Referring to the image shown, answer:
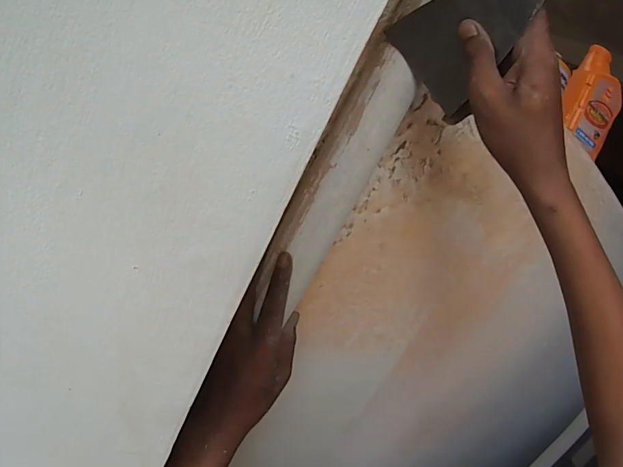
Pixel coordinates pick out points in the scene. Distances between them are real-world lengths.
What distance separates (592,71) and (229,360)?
74.8 centimetres

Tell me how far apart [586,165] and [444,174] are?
313 mm

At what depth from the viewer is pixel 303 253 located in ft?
1.009

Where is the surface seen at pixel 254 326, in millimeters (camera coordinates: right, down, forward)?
(-42, 70, 308)

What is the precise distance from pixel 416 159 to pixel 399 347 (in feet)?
0.838

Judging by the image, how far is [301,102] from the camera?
153mm

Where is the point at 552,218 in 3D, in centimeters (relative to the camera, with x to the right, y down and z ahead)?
(14.8, -1.2, 22.7)

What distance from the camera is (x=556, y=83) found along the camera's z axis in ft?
0.677

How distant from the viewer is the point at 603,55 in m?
0.577

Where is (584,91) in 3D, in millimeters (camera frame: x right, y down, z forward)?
(471, -254, 582)

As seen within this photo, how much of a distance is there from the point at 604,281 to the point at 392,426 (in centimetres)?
50.3

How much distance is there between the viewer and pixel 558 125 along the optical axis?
8.60 inches

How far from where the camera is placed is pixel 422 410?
2.147 feet

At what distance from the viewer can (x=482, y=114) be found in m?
0.220

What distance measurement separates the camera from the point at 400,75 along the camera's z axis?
0.896 ft

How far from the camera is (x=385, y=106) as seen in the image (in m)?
0.281
